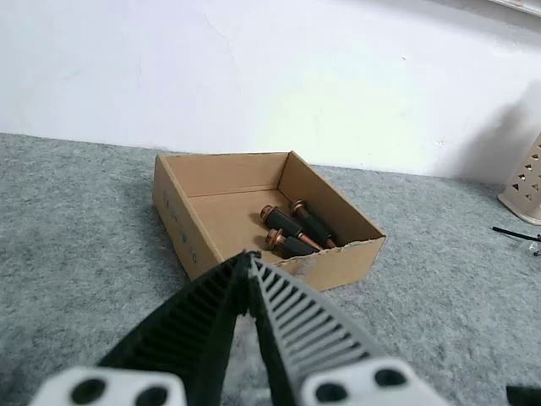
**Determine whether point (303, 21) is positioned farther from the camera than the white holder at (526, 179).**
Nope.

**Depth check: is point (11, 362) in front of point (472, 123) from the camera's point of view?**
Yep.

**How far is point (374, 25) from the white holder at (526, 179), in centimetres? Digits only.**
31.1

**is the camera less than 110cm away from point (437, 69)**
Yep.

